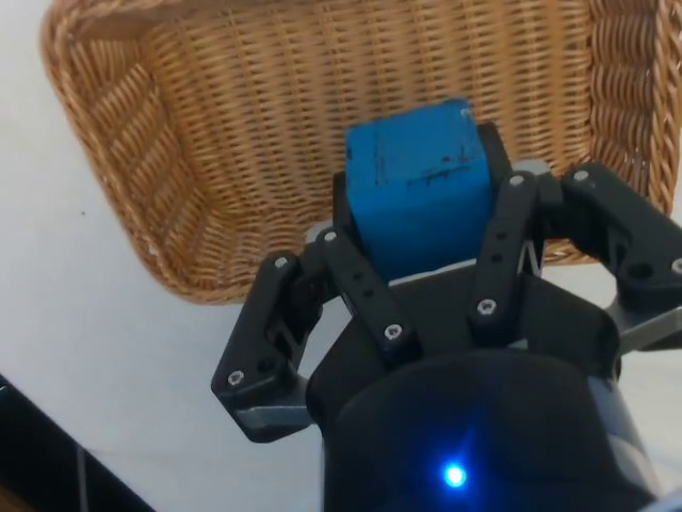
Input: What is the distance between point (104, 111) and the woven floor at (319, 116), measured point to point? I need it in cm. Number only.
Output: 11.6
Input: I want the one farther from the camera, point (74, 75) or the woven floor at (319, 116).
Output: woven floor at (319, 116)
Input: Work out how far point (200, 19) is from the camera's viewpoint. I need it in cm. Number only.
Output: 34.6
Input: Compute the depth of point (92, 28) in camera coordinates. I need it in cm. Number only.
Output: 31.0
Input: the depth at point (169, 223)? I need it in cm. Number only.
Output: 38.9
